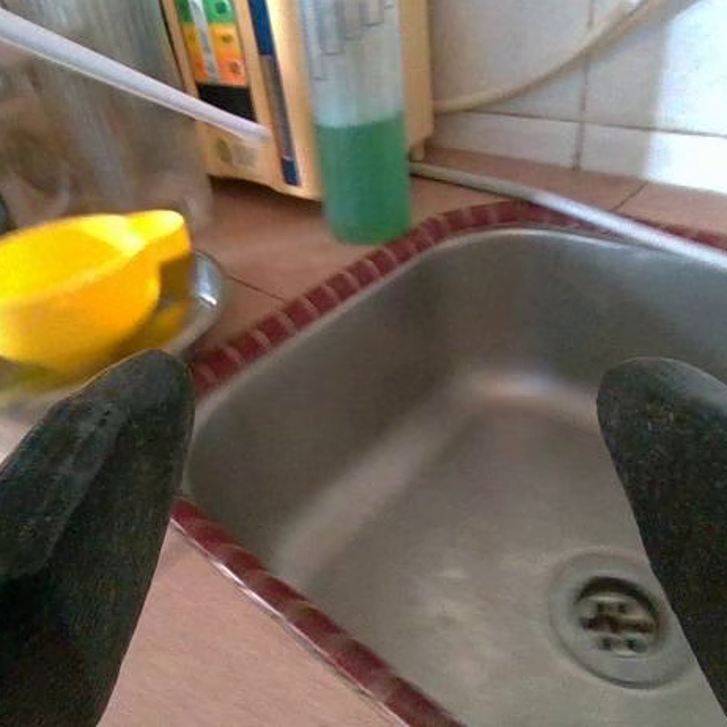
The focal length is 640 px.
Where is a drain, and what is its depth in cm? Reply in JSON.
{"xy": [614, 620], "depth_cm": 36.8}
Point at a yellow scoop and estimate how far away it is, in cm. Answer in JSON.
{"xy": [54, 293], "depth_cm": 29.6}
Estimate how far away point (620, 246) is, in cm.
40.7
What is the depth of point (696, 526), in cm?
7.6
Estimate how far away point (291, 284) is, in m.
0.404
